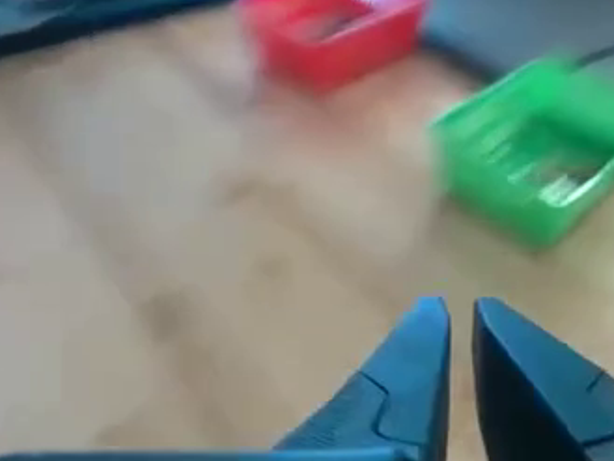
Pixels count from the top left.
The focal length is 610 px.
Q: Of the spot at pixel column 96, row 280 and the spot at pixel column 295, row 409, which sits deeper in the scene?
[A] the spot at pixel column 96, row 280
[B] the spot at pixel column 295, row 409
A: [A] the spot at pixel column 96, row 280
Q: How far does the spot at pixel column 15, row 325 lie from the point of view of this shot?
[A] 4 inches
[B] 7 inches
[C] 14 inches
[D] 2 inches
A: [C] 14 inches
Q: What's the range from the camera to the spot at pixel column 137, row 180?
[A] 9 inches
[B] 18 inches
[C] 4 inches
[D] 2 inches
A: [B] 18 inches
Q: Which of these two is further from the camera: the spot at pixel column 140, row 349, the spot at pixel column 193, row 234?
[A] the spot at pixel column 193, row 234
[B] the spot at pixel column 140, row 349
A: [A] the spot at pixel column 193, row 234
Q: Tell me the distance from the viewpoint to the spot at pixel column 2, row 293.
[A] 15 inches
[B] 10 inches
A: [A] 15 inches
Q: Could you work out the distance between the spot at pixel column 140, row 349 and the spot at pixel column 295, row 409?
[A] 4 inches
[B] 2 inches
A: [A] 4 inches
